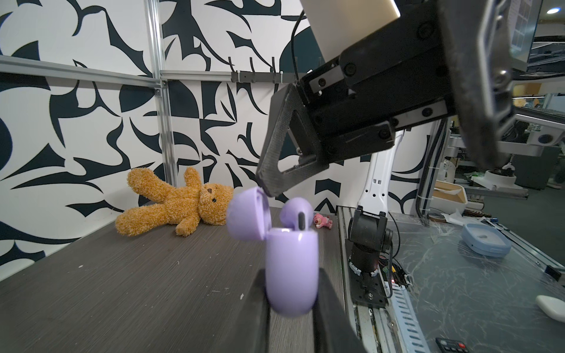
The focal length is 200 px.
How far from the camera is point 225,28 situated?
27.48 inches

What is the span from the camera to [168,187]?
2.059 ft

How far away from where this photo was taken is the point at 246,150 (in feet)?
2.629

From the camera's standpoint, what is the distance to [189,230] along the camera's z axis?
22.41 inches

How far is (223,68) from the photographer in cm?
73.2

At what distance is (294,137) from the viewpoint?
0.147 m

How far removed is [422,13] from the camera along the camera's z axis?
96mm

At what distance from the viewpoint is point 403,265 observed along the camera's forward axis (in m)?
0.505

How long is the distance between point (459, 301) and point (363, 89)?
51.8cm

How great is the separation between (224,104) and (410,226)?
79.3 centimetres

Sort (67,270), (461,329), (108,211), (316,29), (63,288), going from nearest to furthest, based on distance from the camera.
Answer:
(316,29) < (461,329) < (63,288) < (67,270) < (108,211)

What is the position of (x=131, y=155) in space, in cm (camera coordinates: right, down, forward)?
(-57.3, -4.6, 71.3)

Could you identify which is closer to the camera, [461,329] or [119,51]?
[461,329]

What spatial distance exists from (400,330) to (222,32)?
3.012ft

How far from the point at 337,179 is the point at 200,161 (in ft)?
1.912

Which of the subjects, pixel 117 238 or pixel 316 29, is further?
pixel 117 238

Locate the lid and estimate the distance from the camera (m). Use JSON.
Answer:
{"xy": [246, 213], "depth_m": 0.074}

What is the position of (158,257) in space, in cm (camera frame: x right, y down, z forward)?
(-32.7, 20.6, 49.0)
